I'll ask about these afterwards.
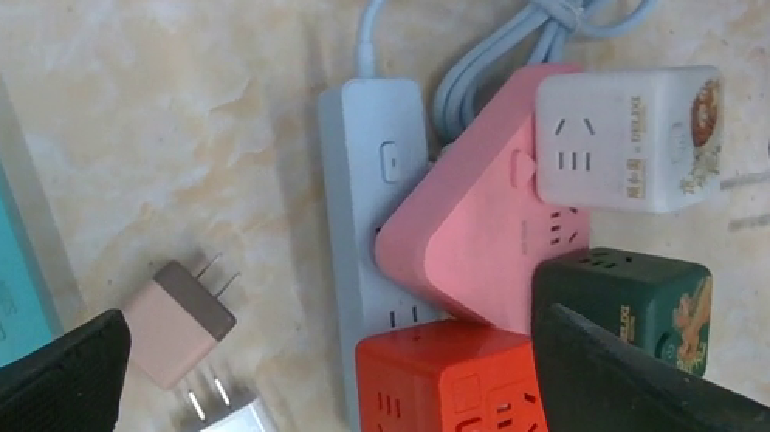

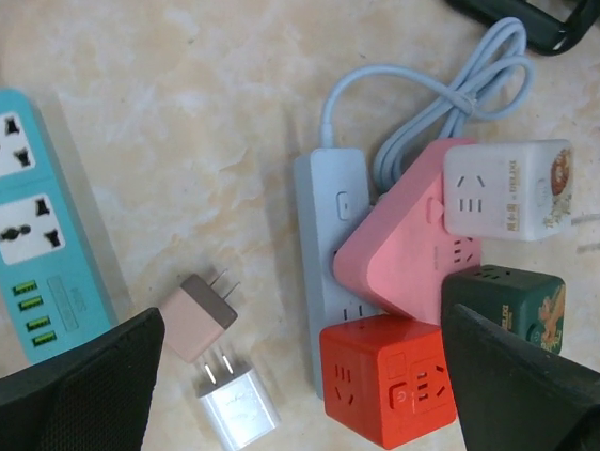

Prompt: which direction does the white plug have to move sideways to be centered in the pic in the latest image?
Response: Left.

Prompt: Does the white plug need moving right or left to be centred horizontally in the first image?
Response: Left.

